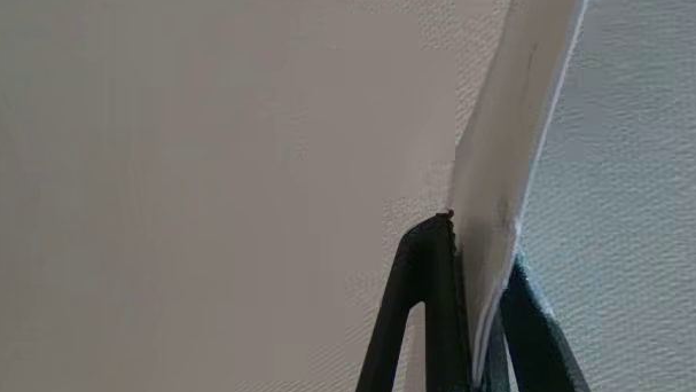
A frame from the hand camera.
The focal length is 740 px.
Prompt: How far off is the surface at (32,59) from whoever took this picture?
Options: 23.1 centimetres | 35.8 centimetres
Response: 35.8 centimetres

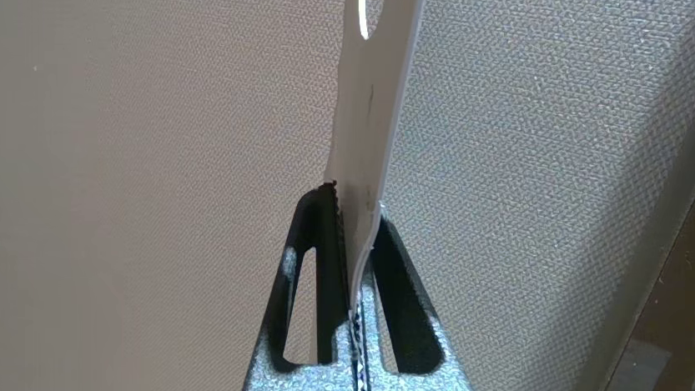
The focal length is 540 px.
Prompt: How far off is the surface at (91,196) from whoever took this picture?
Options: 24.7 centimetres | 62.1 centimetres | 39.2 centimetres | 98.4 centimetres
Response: 24.7 centimetres

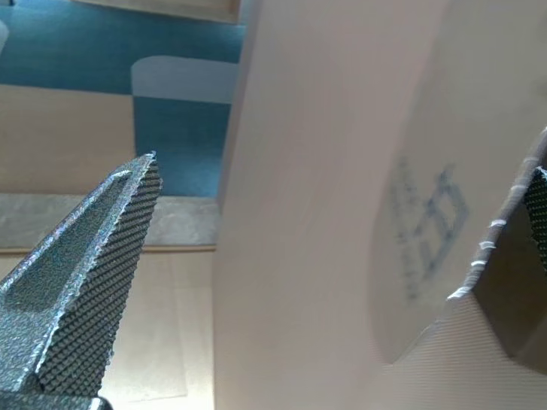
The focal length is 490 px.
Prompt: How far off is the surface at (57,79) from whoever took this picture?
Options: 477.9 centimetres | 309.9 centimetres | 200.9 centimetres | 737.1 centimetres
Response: 200.9 centimetres

